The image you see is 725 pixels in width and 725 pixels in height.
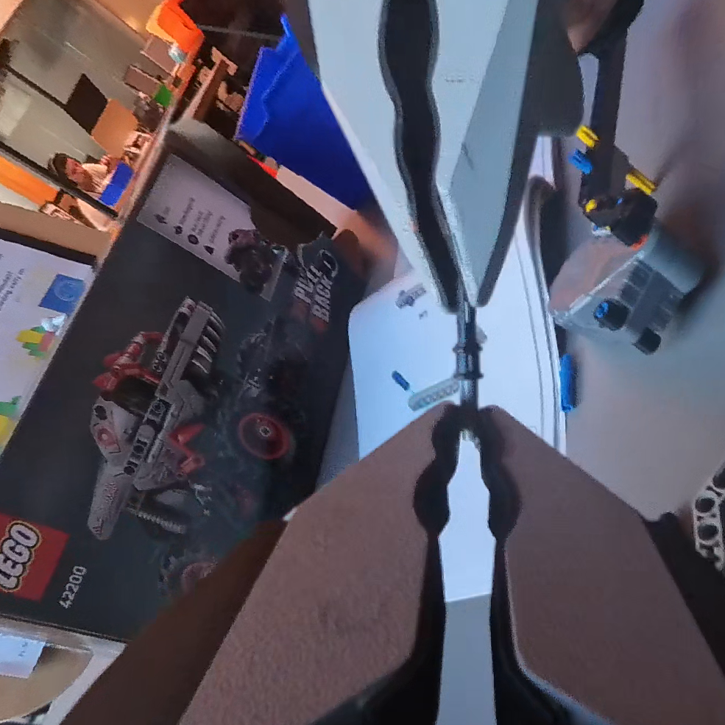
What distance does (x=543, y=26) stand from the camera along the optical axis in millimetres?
126

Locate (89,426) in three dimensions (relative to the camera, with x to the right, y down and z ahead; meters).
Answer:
(-0.120, 0.034, 0.296)

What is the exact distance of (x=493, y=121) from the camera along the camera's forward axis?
12.9 cm

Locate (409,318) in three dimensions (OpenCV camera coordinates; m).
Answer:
(0.027, -0.018, 0.306)

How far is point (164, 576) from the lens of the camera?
28.5 centimetres

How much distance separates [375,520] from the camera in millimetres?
93

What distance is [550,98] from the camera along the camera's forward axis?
0.15m

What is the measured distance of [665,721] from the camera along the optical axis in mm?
55

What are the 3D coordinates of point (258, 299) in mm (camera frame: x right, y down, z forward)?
(-56, -31, 379)

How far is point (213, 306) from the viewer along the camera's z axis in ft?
1.18

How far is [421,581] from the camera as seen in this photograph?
7.9 cm

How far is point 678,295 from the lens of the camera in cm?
18.3
